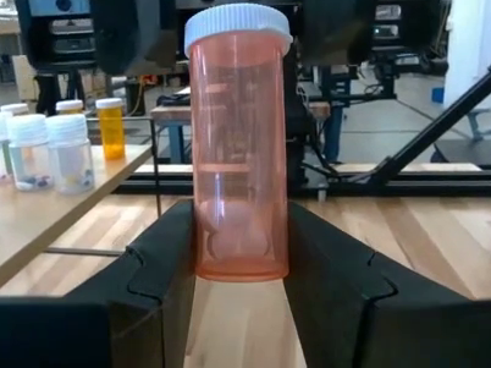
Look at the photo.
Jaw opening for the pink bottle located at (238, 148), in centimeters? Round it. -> 2 centimeters.
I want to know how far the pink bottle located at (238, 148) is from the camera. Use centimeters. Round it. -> 9 centimeters.
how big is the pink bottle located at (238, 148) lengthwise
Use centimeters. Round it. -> 7 centimeters.
